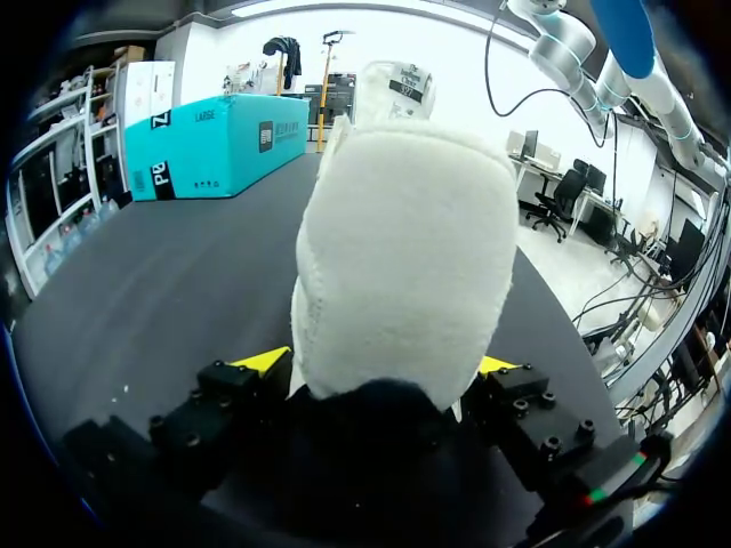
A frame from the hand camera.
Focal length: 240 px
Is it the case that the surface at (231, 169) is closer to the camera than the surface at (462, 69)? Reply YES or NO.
YES
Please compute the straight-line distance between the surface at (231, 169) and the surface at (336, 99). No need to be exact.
around 2.52m
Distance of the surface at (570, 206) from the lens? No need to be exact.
around 2.21m
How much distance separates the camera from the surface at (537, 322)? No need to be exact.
around 0.17m
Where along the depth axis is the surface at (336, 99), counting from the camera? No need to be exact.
around 2.15m
